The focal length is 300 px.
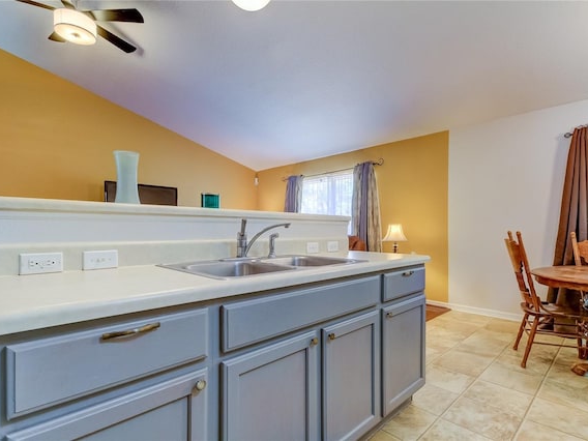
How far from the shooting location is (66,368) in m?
0.68

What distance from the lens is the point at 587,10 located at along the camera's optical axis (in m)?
2.17

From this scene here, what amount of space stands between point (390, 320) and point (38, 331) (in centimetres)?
147

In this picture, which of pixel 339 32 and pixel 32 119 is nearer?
pixel 339 32

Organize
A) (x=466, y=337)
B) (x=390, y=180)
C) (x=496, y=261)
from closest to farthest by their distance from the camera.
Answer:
(x=466, y=337) → (x=496, y=261) → (x=390, y=180)

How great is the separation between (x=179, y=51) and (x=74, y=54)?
1558 millimetres

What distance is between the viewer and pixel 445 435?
163cm

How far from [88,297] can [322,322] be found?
0.85m

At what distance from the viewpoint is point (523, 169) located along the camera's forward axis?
11.5 ft

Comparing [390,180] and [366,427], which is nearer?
[366,427]

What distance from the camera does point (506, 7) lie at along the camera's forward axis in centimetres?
219

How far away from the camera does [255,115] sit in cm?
434

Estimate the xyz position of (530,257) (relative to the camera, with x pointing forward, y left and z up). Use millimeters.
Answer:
(3503, -2737, -425)

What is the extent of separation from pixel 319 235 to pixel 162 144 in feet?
13.7

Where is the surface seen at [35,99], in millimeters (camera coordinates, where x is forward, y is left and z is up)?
(4108, 3530, 1647)

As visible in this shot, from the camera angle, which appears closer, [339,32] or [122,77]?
[339,32]

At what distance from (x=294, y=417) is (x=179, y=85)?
4.01m

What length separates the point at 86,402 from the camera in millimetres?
706

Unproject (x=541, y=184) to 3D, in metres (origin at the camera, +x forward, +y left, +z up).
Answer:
(3.40, -2.78, 0.40)

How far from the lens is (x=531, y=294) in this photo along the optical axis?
8.13 feet

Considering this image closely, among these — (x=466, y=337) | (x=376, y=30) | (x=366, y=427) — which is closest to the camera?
(x=366, y=427)

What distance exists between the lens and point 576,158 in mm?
3075
